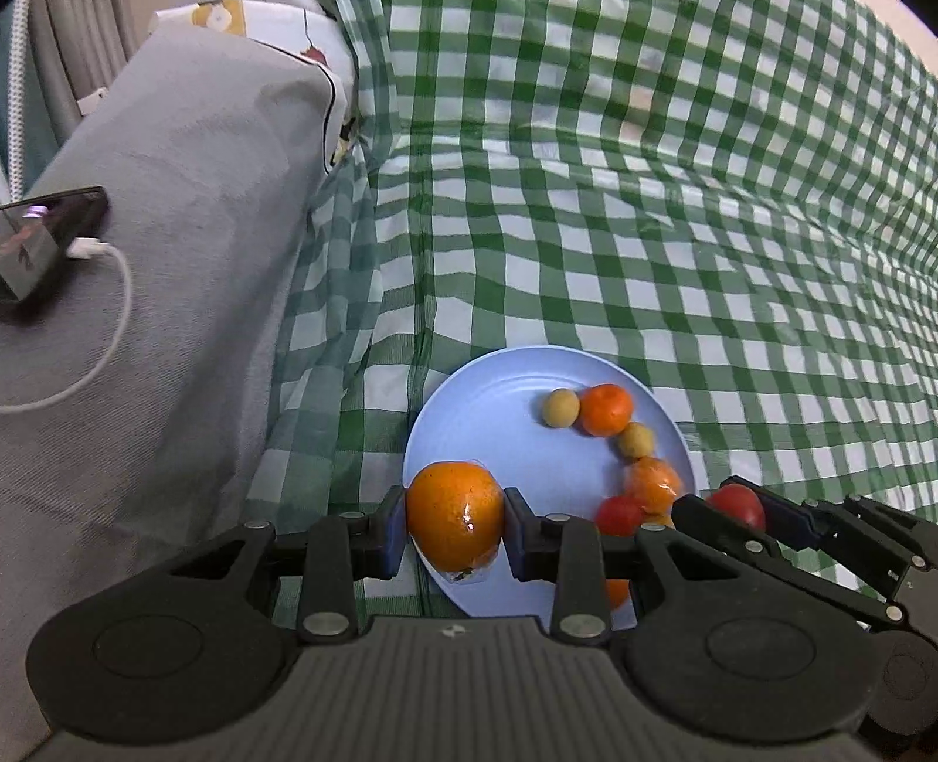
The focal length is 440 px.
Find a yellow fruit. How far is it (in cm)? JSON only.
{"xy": [560, 409], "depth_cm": 28.5}
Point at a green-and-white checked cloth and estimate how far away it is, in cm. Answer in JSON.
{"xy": [675, 235], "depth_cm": 41.6}
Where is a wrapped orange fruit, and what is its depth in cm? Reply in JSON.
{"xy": [652, 484], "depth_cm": 25.4}
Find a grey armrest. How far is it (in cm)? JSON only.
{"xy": [176, 293], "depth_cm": 18.4}
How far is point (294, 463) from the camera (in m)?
0.234
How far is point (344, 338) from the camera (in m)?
0.291
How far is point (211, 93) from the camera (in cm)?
21.9
